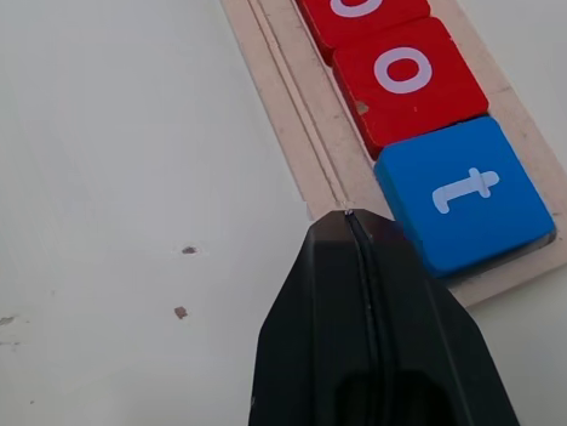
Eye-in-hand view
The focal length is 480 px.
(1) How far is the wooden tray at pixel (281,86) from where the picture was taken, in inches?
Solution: Maybe 4.8 in.
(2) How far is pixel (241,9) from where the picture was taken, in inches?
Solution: Maybe 5.1 in.
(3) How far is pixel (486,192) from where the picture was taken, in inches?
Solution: Maybe 4.0 in.
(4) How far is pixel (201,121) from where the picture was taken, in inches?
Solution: Maybe 5.0 in.
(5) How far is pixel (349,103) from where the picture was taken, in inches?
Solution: Maybe 4.5 in.
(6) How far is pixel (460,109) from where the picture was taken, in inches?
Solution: Maybe 4.2 in.
